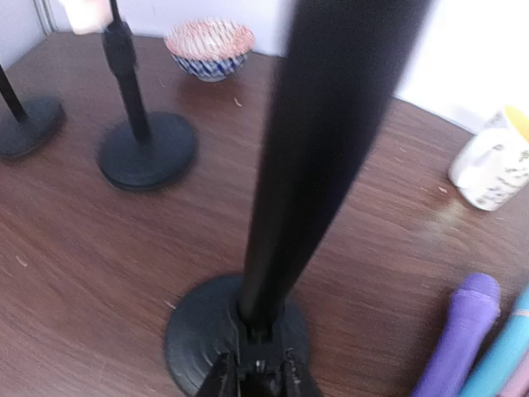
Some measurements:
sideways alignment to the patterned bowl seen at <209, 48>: left: 0.069m
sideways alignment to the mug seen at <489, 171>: right: 0.265m
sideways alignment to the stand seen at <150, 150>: left: 0.105m
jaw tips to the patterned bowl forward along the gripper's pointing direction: 0.382m
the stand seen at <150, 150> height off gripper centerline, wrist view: up: 0.027m
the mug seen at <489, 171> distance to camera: 0.262m
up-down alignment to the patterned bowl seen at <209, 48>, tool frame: up: 0.144m
